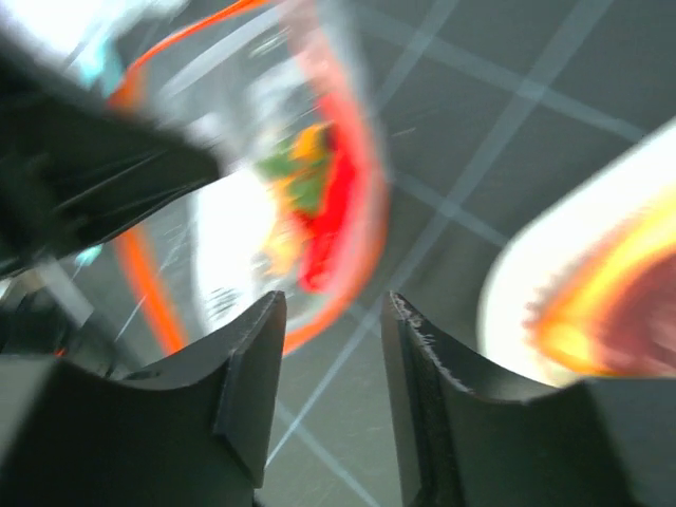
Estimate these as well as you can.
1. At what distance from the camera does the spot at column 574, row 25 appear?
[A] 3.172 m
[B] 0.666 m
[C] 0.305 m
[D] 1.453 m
[C]
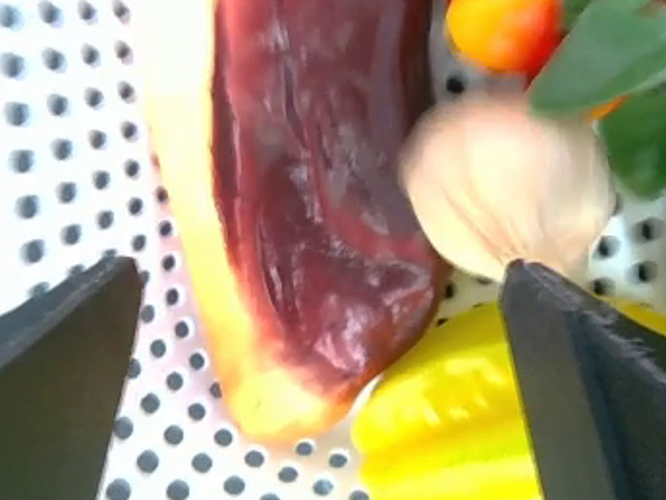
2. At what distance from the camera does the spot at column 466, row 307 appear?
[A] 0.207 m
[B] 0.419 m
[A]
